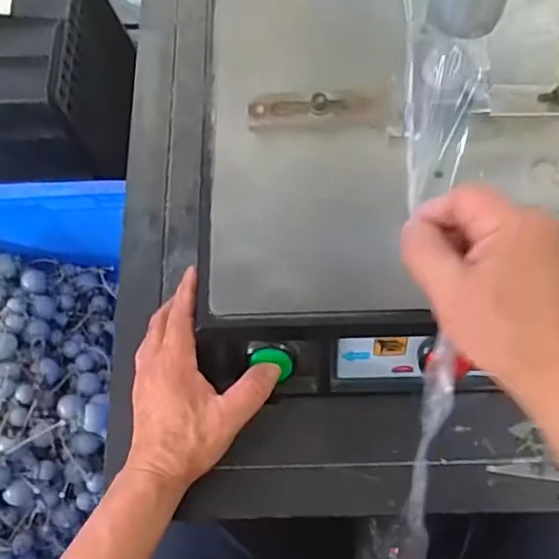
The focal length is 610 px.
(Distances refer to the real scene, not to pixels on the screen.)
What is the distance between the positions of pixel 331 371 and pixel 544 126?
265 mm

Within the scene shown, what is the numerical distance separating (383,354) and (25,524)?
554 millimetres

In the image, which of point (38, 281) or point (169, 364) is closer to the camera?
point (169, 364)

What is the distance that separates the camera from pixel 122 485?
17.19 inches

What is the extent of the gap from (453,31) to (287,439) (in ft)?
1.063

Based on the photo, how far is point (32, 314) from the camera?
2.719ft

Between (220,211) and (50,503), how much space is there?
500mm

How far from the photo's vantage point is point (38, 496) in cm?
75.6

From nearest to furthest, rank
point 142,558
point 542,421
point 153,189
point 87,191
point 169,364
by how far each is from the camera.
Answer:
1. point 542,421
2. point 142,558
3. point 169,364
4. point 153,189
5. point 87,191

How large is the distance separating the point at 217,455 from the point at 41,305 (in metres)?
0.507

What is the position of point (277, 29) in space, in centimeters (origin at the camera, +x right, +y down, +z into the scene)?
(-0.1, -21.5, 55.5)

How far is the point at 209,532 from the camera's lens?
0.499 meters

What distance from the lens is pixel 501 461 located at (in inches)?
18.62

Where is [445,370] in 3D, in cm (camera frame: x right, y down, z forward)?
(9.8, 5.5, 35.1)

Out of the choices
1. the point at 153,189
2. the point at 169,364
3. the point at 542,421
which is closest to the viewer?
the point at 542,421

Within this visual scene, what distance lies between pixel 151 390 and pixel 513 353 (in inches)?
10.78

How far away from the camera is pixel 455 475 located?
1.580 feet

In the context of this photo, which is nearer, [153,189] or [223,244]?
[223,244]

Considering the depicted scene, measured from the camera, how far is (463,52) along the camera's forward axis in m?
0.457

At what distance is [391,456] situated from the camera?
49.1 cm

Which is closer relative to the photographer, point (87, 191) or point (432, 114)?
point (432, 114)

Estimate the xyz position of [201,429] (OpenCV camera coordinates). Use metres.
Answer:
(-0.056, 0.110, 0.433)

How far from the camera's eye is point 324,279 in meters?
0.457
